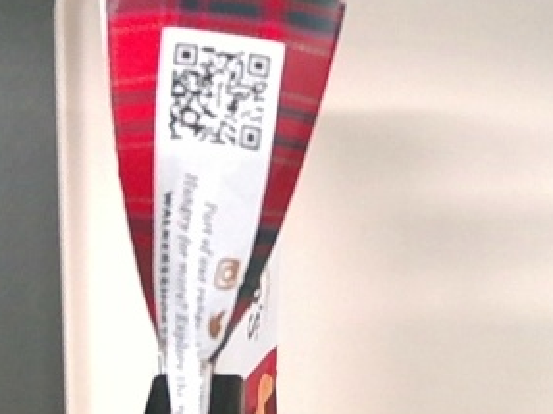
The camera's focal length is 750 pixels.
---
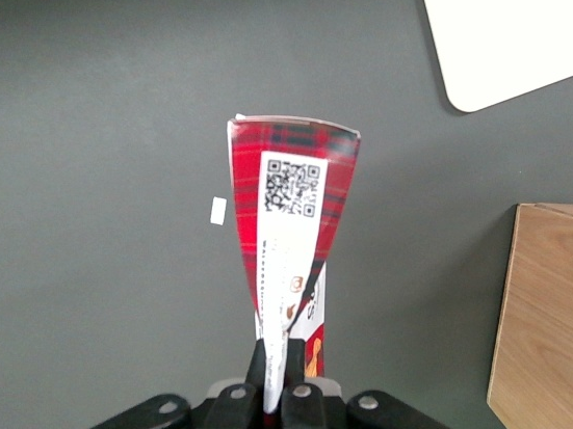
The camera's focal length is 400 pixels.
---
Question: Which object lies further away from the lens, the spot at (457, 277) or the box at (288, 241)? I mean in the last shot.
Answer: spot at (457, 277)

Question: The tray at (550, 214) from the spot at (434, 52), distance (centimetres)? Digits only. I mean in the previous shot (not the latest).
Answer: 10.1

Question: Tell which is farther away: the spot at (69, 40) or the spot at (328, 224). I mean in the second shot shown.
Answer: spot at (69, 40)

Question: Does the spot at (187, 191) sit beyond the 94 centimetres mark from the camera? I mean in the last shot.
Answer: nope

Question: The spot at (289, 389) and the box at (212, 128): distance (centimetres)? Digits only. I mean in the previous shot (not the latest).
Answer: 28.9

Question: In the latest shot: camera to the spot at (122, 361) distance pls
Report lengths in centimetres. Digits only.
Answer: 62.0

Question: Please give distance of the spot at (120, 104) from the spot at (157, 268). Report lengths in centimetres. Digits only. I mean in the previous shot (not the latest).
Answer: 2.6

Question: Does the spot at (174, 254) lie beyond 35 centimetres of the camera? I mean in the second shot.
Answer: yep

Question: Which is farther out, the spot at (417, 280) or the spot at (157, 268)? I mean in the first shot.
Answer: spot at (417, 280)

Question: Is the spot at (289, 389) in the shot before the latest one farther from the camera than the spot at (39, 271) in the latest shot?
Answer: nope

